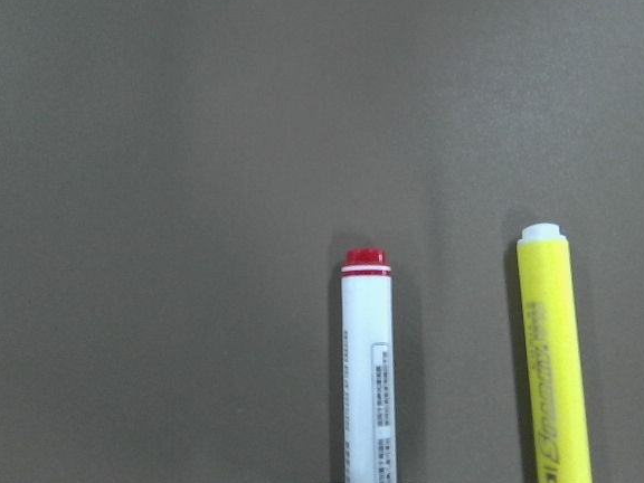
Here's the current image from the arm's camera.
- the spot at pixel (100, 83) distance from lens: 18.2 centimetres
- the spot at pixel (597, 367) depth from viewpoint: 16.9 centimetres
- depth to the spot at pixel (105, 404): 16.5 centimetres
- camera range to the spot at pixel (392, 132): 18.1 centimetres
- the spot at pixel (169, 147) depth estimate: 17.9 centimetres
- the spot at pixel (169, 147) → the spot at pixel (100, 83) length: 3.4 centimetres
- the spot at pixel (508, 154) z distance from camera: 18.0 centimetres
